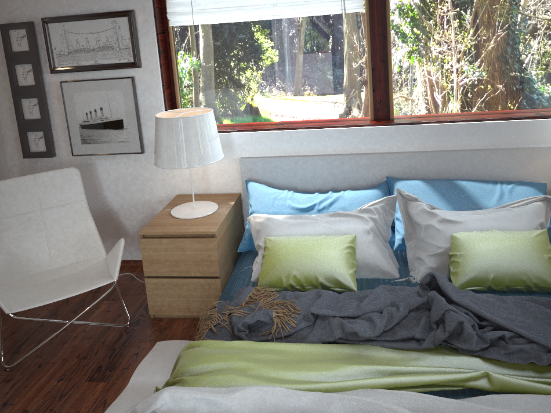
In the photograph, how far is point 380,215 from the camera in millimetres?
2721

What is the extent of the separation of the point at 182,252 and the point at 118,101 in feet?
3.63

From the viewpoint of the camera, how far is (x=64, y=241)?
304 centimetres

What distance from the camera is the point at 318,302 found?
6.98 feet

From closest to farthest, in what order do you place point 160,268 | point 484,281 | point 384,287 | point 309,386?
point 309,386 → point 384,287 → point 484,281 → point 160,268

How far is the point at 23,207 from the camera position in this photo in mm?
2958

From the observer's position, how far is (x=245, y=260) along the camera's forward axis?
290 cm

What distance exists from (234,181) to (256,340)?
136 centimetres

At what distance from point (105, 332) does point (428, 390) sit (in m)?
1.79

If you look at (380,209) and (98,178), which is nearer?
(380,209)

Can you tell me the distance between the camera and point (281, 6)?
2.91 metres

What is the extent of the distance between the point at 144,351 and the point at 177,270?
417mm

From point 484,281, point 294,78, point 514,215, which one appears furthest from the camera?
point 294,78

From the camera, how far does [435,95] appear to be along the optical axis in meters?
3.03

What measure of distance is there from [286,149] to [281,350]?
4.77 feet

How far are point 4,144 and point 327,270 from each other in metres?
2.43

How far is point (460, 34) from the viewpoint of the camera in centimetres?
288

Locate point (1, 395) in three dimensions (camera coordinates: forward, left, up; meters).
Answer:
(2.46, 1.24, -0.84)

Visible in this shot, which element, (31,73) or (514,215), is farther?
(31,73)

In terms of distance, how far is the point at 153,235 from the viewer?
2.79 m

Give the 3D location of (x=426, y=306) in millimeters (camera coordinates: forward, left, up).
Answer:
(2051, -578, -376)

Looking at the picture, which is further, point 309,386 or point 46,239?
point 46,239

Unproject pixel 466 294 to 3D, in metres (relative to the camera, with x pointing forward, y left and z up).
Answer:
(2.09, -0.75, -0.34)
